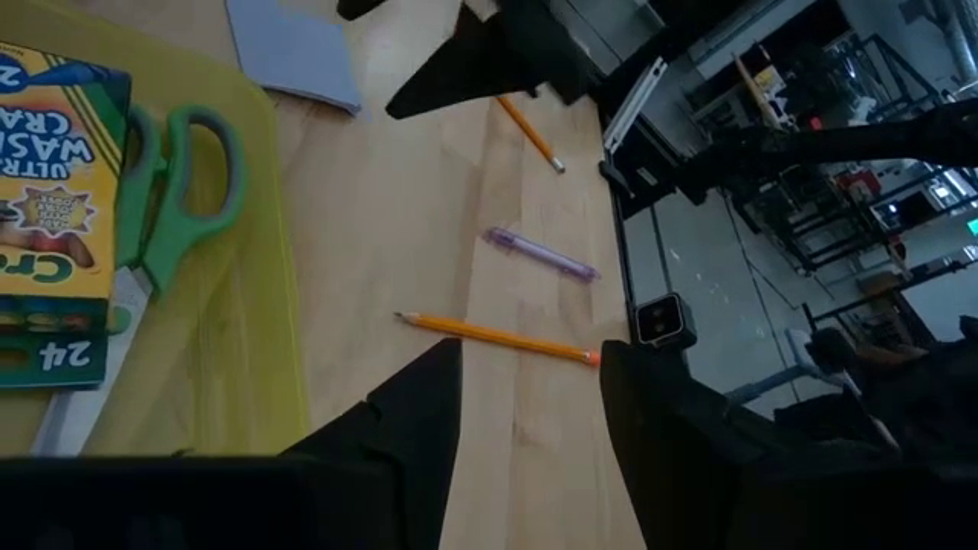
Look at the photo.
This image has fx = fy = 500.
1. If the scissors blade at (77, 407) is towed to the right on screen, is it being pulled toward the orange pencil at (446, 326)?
Yes.
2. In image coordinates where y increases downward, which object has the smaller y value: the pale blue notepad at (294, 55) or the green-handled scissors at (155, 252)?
The pale blue notepad.
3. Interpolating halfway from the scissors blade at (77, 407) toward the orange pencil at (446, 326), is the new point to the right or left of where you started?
Right.
